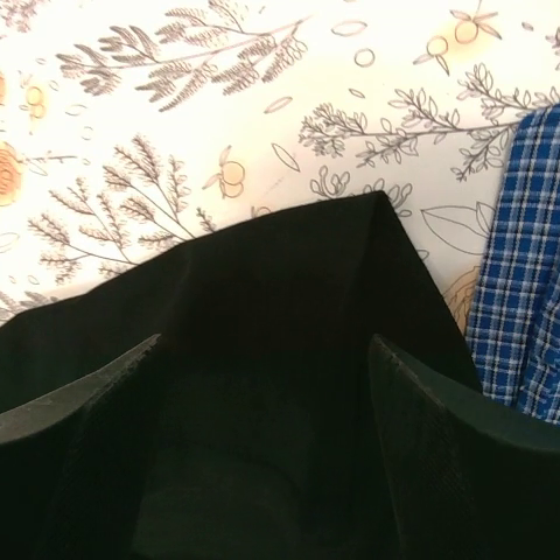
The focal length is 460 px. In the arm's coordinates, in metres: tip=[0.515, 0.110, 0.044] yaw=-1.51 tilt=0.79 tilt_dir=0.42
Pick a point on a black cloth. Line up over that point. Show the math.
Black cloth: at (268, 306)
Spot straight below the gripper: (288, 328)
Gap right in the image ~ -0.007 m
Gap up in the image ~ 0.008 m
Image right, in the arm's axes = (cos(yaw), sin(yaw)) = (cos(-1.51), sin(-1.51)) = (0.061, -0.998)
Image up, in the arm's axes = (-sin(yaw), cos(yaw)) = (0.998, 0.061)
Move = gap right * image right + gap up * image up = -0.007 * (0.061, -0.998) + 0.008 * (0.998, 0.061) = (0.008, 0.007) m
New position = tip + move = (0.515, 0.110) + (0.008, 0.007) = (0.523, 0.117) m
Distance to move = sqrt(0.008**2 + 0.007**2) = 0.011 m
Lined up before the move (within 0.02 m)? 0.011 < 0.02, so yes
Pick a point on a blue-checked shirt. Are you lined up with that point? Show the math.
Blue-checked shirt: at (557, 312)
Spot straight below the gripper: (288, 328)
Gap right in the image ~ 0.085 m
Gap up in the image ~ 0.014 m
Image right, in the arm's axes = (cos(yaw), sin(yaw)) = (cos(-1.51), sin(-1.51)) = (0.061, -0.998)
Image up, in the arm's axes = (-sin(yaw), cos(yaw)) = (0.998, 0.061)
Move = gap right * image right + gap up * image up = 0.085 * (0.061, -0.998) + 0.014 * (0.998, 0.061) = (0.019, -0.084) m
New position = tip + move = (0.515, 0.110) + (0.019, -0.084) = (0.534, 0.026) m
Distance to move = sqrt(0.019**2 + (-0.084)**2) = 0.086 m
Lined up (within 0.02 m)? 0.086 >= 0.02, so no
